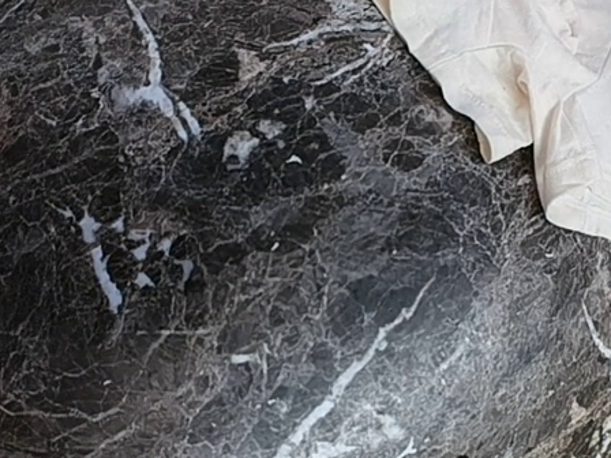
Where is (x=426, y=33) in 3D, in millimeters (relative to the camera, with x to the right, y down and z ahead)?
(56, -93, 204)

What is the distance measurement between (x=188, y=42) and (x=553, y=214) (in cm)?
18.9

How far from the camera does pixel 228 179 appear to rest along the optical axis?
0.181 metres

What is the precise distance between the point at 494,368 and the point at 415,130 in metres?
0.118

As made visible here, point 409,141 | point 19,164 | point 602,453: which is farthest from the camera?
point 602,453

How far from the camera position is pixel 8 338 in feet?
0.514

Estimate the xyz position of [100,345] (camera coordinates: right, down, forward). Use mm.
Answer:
(-80, 45, 166)

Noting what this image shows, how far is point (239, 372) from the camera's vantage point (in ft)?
0.582

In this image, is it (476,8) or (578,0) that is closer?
(476,8)

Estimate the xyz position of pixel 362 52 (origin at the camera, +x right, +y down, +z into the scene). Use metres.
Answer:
(0.025, -0.078, 0.197)

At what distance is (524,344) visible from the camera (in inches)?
8.21

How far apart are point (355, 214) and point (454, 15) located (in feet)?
0.376

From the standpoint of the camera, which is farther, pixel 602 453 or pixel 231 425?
pixel 602 453

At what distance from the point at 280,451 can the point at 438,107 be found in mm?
166

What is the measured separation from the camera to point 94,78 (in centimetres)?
17.0

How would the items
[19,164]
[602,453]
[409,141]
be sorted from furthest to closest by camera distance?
[602,453]
[409,141]
[19,164]

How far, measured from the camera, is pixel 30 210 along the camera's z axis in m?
0.162

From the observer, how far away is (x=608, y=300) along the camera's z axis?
0.736 ft

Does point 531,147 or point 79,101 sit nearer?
point 79,101

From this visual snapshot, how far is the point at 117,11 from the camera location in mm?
173

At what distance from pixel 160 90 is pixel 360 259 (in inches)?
4.20

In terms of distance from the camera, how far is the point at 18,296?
0.159 metres

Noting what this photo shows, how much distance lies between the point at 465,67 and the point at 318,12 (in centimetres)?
7.4
